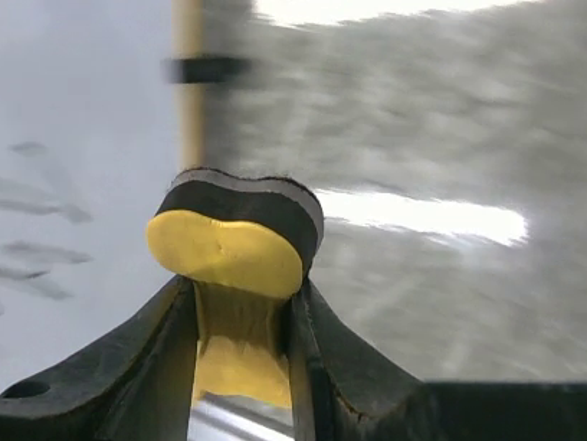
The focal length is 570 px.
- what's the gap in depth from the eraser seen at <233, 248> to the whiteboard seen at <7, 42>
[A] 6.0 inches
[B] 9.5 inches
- A
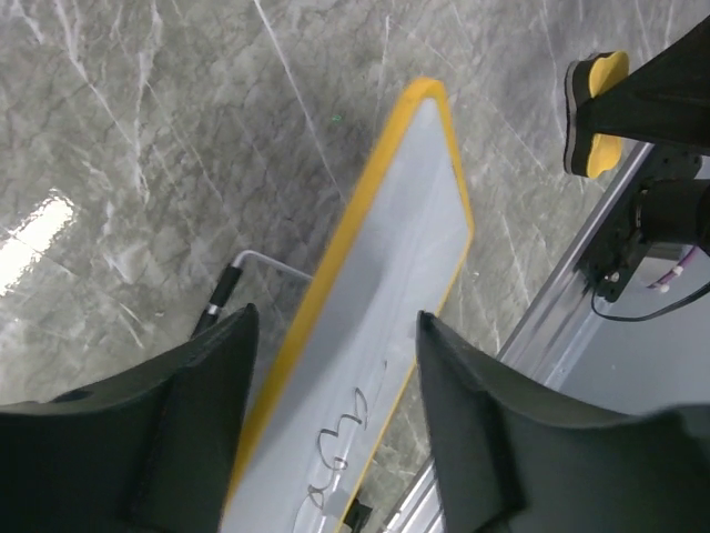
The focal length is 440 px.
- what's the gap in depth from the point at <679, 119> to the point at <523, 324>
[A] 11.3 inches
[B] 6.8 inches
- B
